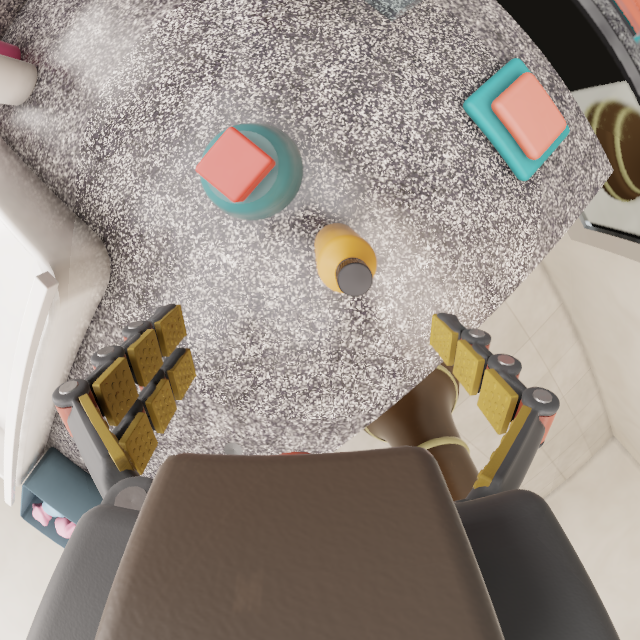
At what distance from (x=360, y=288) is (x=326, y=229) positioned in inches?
5.03

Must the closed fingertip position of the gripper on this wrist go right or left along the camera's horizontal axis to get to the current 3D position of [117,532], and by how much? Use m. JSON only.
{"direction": "left", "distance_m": 0.028}

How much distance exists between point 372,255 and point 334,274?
0.04m

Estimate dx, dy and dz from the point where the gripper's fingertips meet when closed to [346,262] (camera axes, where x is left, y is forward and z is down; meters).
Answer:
(-0.025, 0.057, -0.049)

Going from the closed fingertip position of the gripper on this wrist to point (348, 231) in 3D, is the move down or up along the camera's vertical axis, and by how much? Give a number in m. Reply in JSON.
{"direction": "up", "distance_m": 0.088}

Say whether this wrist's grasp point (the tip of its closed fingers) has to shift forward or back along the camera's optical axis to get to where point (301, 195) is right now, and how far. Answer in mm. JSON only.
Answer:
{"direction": "forward", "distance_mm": 180}

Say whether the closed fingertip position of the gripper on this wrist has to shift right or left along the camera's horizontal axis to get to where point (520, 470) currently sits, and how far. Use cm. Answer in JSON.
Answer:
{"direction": "right", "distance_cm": 6.1}

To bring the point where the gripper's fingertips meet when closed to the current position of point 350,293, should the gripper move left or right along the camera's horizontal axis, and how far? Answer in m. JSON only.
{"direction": "right", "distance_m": 0.028}

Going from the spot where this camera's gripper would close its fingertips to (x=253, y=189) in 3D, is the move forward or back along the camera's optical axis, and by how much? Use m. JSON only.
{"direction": "forward", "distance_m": 0.106}

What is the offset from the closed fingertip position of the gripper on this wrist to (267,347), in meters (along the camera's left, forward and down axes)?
(0.064, 0.253, 0.029)

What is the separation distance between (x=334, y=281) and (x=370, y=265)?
32 millimetres

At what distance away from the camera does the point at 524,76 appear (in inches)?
9.94

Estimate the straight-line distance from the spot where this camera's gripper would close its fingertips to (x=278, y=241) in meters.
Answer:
0.23

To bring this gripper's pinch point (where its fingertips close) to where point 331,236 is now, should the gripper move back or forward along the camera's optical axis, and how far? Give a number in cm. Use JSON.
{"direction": "forward", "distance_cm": 10.5}

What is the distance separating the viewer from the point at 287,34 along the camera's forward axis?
0.27 m

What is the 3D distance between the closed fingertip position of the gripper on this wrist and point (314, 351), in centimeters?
25.9

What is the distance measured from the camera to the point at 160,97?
11.41 inches

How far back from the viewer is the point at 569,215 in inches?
14.10

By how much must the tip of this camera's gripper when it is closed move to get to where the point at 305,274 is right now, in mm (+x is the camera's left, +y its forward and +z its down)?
(12, 217, -63)

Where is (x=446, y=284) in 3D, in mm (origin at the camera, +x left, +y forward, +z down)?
(-165, 396, -46)
